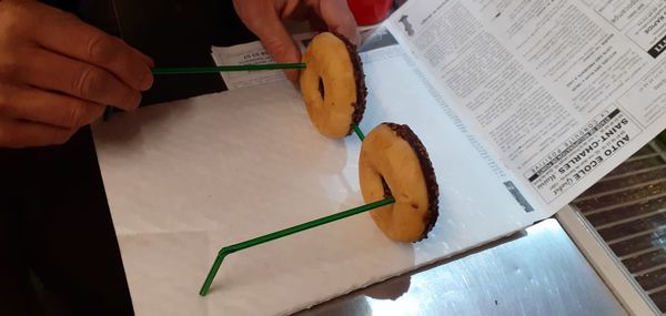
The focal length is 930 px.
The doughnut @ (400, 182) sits 62.7cm from the camera.
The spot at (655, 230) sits 70.6cm from the camera.
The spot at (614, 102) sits 66.9cm from the camera.
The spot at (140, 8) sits 78.7cm from the camera.
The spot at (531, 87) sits 71.4cm from the camera.
